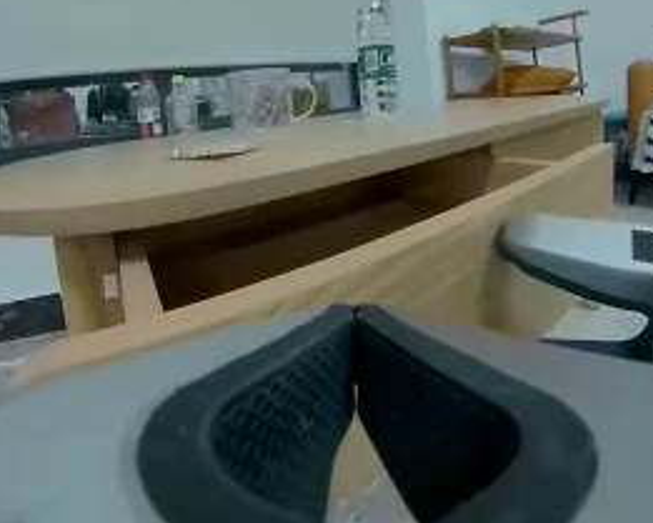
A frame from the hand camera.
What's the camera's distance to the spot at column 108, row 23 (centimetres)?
About 83.2 cm.

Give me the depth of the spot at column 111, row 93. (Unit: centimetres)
About 102.0 cm.

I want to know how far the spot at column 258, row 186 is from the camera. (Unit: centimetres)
About 20.9 cm.

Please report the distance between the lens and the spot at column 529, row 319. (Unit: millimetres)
About 226 mm.

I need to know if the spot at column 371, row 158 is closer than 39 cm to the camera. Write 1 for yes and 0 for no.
1

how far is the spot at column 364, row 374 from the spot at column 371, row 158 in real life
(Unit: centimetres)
About 16.6 cm.

